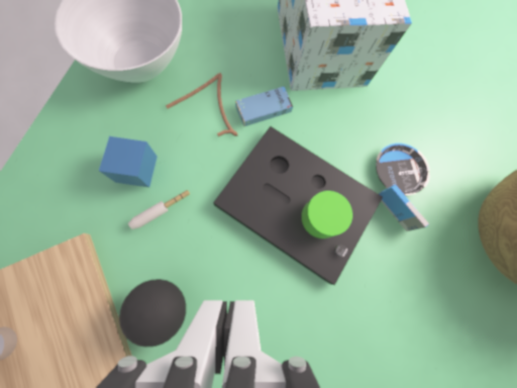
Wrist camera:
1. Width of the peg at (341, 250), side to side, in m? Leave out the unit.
0.012
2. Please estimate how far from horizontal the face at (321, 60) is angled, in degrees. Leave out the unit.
90
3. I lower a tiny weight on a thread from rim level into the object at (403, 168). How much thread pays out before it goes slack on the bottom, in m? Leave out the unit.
0.009
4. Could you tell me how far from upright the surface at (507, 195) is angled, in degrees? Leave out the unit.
8
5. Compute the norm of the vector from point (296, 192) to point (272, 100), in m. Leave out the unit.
0.119
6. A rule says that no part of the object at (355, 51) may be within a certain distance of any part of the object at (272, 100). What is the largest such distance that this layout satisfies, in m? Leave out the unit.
0.012
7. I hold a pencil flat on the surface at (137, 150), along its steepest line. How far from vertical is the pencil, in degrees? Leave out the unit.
89
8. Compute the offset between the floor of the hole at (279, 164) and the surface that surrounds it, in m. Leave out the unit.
0.009
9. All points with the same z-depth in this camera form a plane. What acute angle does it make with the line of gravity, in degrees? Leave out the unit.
74
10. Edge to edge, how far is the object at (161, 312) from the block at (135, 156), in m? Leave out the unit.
0.100
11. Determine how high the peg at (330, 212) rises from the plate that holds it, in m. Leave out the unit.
0.028
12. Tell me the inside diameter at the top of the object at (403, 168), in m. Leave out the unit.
0.061
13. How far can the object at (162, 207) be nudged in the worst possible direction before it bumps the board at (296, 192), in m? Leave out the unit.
0.029
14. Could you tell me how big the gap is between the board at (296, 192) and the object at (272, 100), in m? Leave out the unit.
0.016
